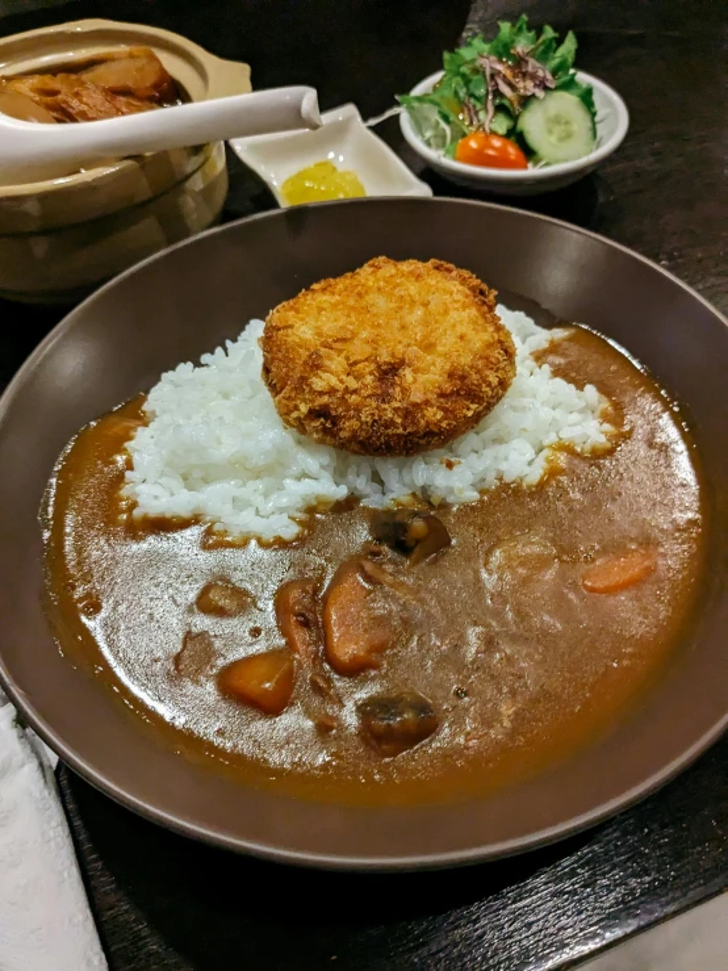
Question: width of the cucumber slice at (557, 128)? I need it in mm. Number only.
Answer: 37

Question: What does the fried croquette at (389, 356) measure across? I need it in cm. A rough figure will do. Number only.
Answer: 9

